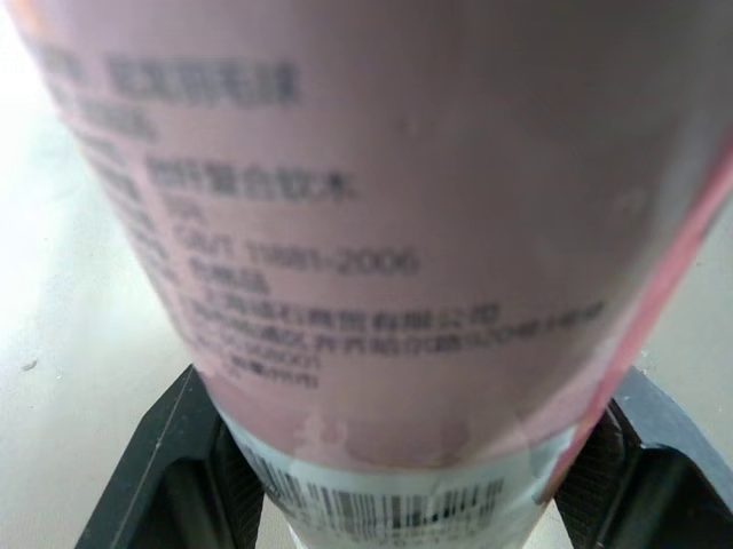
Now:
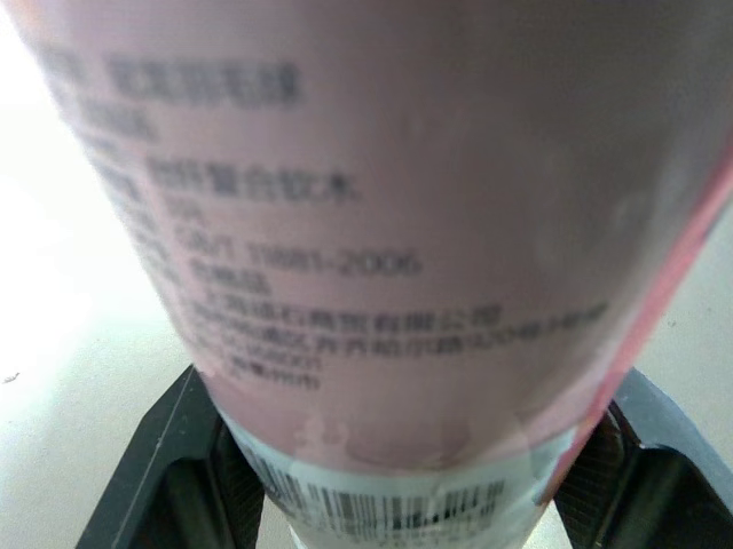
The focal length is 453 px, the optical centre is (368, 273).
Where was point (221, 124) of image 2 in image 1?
moved
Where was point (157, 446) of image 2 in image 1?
on the gripper
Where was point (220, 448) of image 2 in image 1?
on the gripper
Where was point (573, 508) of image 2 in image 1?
on the gripper
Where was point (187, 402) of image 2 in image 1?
on the gripper
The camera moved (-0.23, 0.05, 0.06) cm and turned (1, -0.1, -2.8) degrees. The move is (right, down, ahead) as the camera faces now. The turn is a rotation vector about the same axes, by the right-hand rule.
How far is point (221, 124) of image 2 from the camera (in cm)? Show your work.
Same point in image 1: it moved, so can't triangulate
Depth ≈ 4.0 cm
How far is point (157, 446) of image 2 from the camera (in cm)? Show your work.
Same point in image 1: it moves with the camera, so can't triangulate
Depth ≈ 6.1 cm
